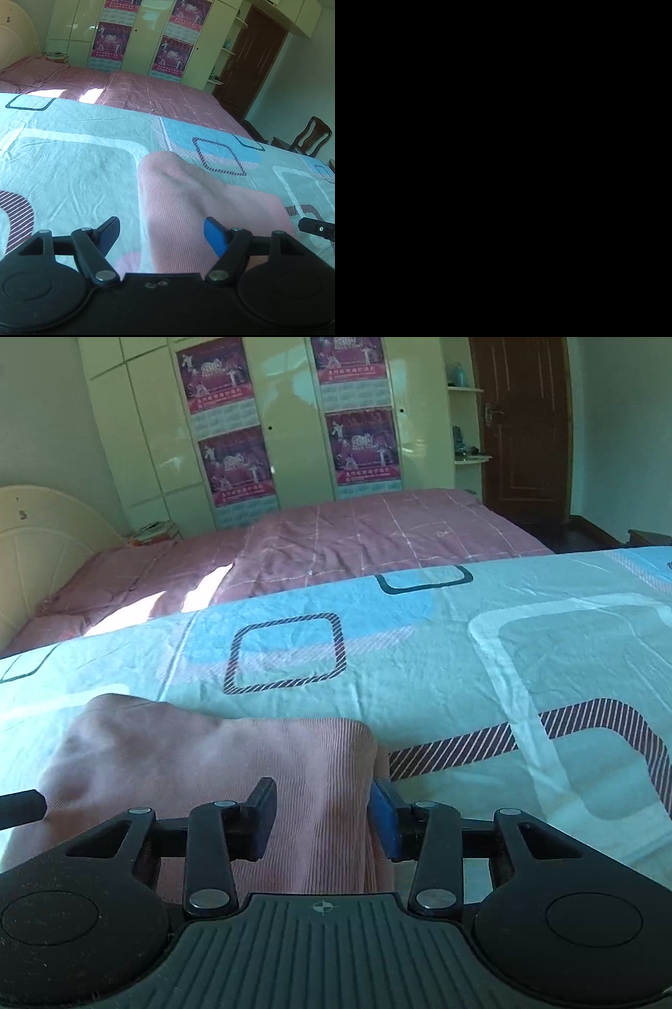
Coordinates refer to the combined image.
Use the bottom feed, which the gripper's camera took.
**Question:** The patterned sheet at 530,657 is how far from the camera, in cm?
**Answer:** 28.7 centimeters

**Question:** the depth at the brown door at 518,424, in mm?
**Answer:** 2213 millimeters

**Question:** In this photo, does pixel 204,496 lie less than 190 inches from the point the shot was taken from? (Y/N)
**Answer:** Y

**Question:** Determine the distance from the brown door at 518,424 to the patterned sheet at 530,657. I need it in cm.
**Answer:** 293.9 centimeters

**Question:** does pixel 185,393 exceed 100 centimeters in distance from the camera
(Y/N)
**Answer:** Y

